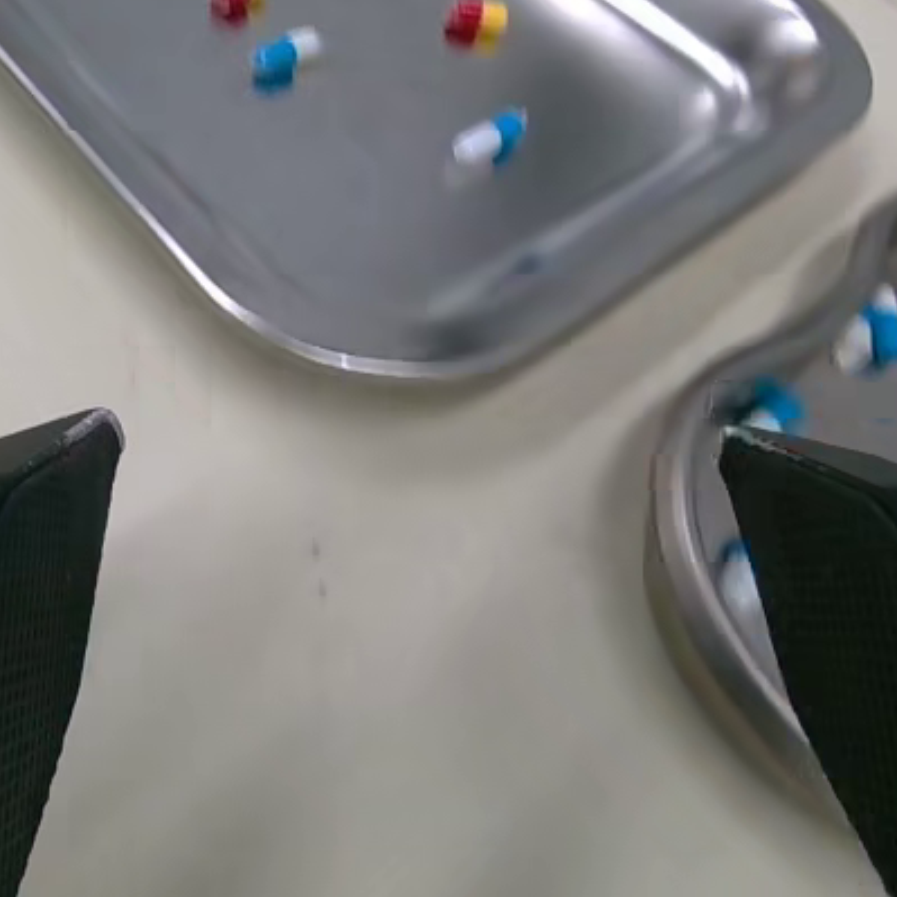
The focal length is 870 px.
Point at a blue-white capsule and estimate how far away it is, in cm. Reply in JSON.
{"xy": [486, 145], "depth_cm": 22.6}
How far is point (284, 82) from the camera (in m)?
0.24
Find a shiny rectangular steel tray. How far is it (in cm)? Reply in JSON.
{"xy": [682, 77], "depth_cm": 26.4}
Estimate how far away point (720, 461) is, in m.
0.10
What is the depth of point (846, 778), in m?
0.08
